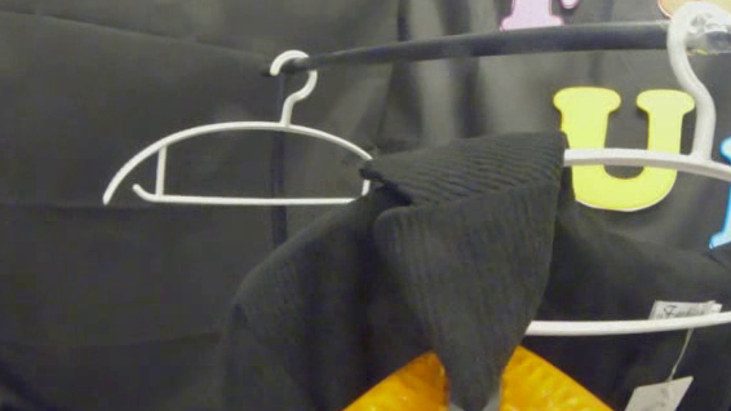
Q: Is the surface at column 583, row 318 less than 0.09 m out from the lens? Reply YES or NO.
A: NO.
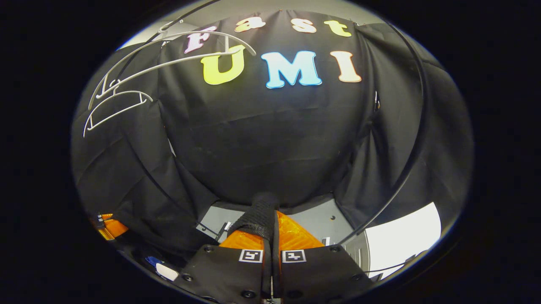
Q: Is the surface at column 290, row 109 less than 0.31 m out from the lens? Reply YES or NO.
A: NO.
